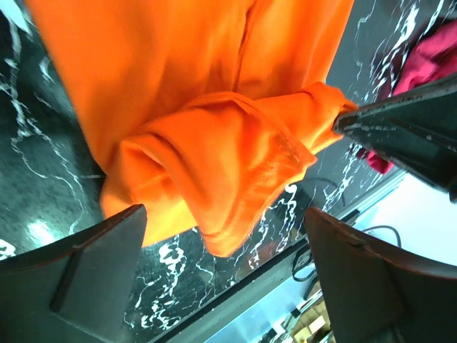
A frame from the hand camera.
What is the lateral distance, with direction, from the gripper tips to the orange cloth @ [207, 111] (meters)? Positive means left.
+0.011
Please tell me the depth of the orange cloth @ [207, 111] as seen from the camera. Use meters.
0.157
